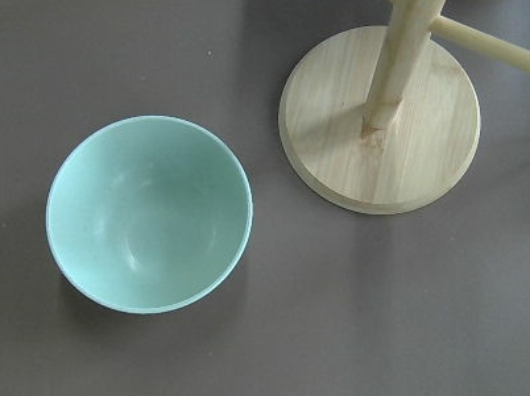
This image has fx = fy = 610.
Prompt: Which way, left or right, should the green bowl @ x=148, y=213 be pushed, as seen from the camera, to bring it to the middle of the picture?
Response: right

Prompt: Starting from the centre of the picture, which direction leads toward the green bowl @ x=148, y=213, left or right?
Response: left

